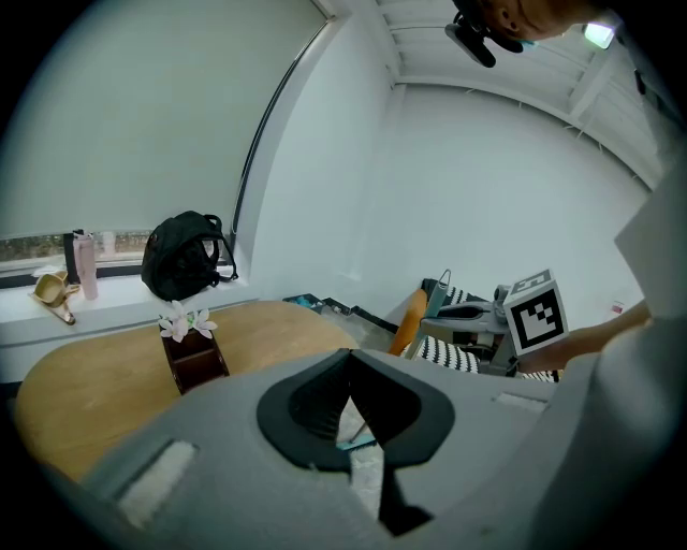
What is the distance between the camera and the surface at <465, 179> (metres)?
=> 1.11 meters.
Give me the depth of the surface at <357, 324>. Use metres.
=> 1.55 meters.
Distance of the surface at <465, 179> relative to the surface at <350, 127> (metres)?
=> 1.05 meters.
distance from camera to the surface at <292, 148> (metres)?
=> 0.73 meters.
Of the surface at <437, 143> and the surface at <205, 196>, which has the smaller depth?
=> The surface at <205, 196>.
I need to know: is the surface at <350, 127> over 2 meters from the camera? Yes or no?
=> No.
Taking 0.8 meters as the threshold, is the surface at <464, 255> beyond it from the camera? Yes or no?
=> Yes.
